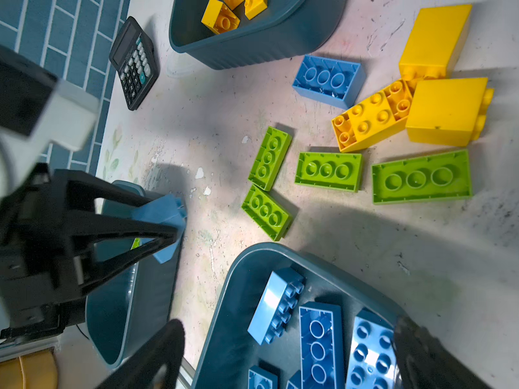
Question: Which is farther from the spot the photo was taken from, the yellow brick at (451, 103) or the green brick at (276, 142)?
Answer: the green brick

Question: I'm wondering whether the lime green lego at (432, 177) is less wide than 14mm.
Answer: no

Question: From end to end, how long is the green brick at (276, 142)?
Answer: 64mm

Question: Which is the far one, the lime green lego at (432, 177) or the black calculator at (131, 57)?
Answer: the black calculator

